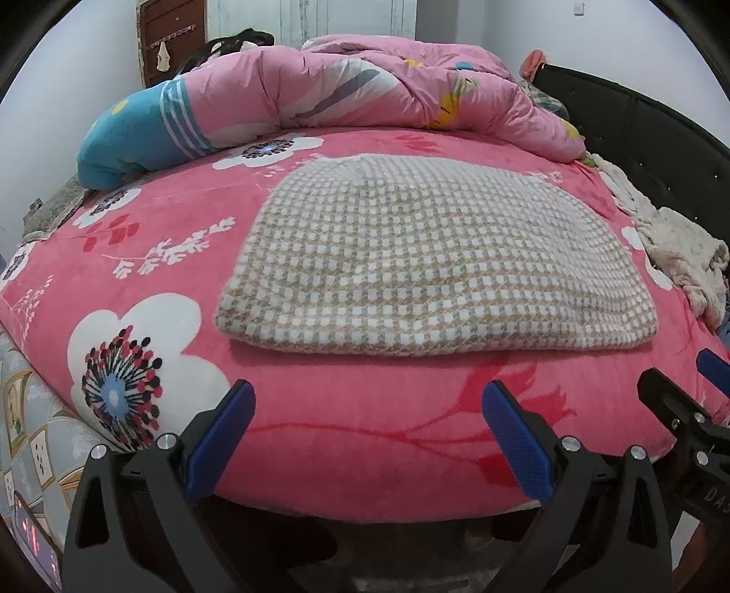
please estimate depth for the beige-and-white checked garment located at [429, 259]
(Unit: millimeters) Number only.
223
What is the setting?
It is a bedroom, with a bed covered by a floral sheet.
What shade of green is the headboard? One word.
Black
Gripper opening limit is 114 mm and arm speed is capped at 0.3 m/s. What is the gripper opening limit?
114 mm
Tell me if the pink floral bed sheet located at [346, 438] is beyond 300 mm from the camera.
No.
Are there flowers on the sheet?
Yes, there are.
